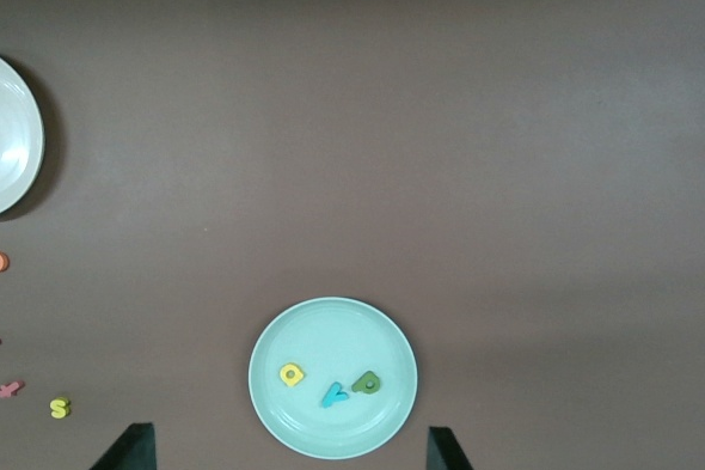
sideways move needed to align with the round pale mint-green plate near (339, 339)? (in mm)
32 mm to the right.
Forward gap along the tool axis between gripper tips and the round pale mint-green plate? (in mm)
Around 385 mm.
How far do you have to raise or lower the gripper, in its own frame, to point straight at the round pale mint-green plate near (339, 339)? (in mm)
69 mm down.
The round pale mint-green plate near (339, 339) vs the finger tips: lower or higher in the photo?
Higher.
